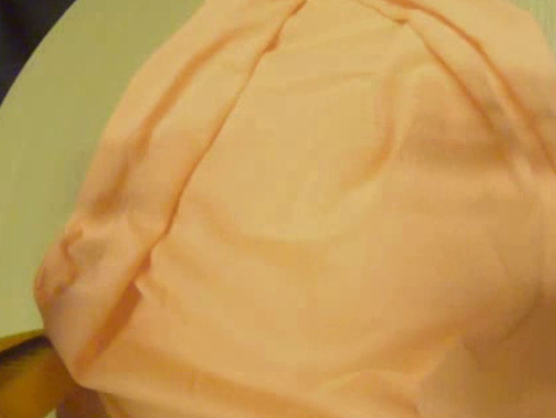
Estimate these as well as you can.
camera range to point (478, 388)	4 in
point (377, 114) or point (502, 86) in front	point (502, 86)
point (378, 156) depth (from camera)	6 in
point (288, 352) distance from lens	6 in
